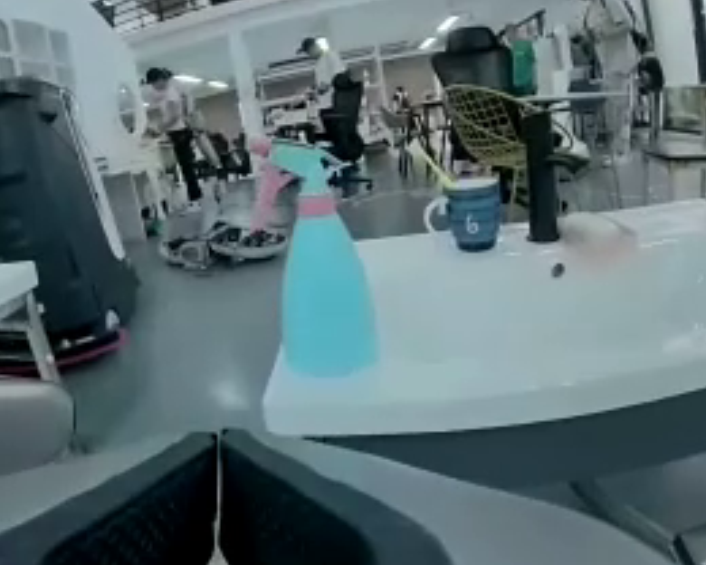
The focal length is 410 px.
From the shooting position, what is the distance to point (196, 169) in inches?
159.54

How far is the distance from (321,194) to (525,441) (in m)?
0.25

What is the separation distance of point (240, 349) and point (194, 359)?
16.0 cm

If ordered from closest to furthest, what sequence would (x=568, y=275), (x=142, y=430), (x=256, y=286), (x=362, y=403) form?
(x=362, y=403) → (x=568, y=275) → (x=142, y=430) → (x=256, y=286)

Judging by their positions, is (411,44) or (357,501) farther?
(411,44)

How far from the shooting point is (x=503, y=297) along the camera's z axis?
1.507ft

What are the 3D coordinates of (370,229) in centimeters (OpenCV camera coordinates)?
(11.3, -32.1, 255.4)

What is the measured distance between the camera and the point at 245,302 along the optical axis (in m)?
1.71

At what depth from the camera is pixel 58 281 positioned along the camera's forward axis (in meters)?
1.10

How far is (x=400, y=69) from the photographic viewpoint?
5457 mm

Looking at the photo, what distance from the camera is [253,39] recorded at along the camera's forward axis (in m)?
5.09

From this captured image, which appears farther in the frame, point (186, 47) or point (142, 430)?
point (186, 47)

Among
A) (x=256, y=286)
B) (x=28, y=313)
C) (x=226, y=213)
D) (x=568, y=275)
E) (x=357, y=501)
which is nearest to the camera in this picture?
(x=357, y=501)

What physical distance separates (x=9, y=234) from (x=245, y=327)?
0.90m

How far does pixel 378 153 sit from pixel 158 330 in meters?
3.76

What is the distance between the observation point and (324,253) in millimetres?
328

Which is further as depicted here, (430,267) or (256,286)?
(256,286)

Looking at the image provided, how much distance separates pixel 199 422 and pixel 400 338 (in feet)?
2.65

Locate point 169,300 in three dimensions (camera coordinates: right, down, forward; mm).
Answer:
(-830, 97, 1758)

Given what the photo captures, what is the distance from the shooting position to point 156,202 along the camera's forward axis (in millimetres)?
3485

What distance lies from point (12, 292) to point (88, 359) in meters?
0.68

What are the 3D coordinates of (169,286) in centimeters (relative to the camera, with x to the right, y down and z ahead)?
(-90.9, 3.6, 192.0)

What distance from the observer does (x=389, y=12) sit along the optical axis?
199.53 inches
